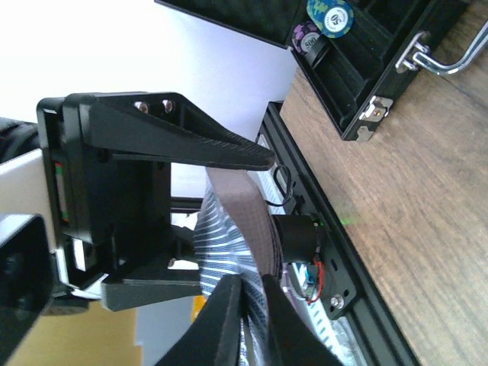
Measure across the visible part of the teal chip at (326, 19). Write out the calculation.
Actual size ≈ 5.4 cm
Edge pixels: (310, 19), (353, 19)
Size in the image = 353 - 310 = 43 px
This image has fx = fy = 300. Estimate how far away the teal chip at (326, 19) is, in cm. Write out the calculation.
Distance = focal length · actual size / size in the image = 300 · 5.4 / 43 = 37.7 cm
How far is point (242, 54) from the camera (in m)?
0.52
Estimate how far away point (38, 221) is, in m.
0.12
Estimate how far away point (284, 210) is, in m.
0.47
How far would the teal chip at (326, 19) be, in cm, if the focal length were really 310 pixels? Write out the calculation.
Distance = focal length · actual size / size in the image = 310 · 5.4 / 43 = 38.9 cm
